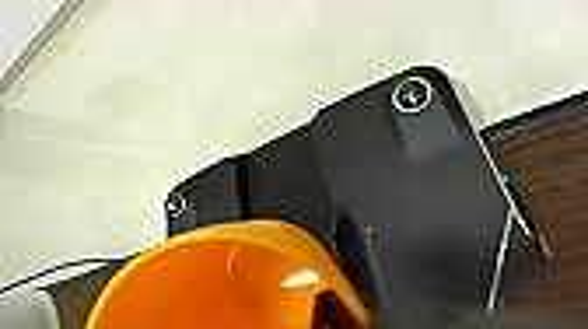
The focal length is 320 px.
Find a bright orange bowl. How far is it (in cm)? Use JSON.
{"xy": [229, 281], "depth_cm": 16.0}
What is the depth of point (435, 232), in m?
0.411
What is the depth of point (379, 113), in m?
0.491
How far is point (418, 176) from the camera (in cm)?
44.1
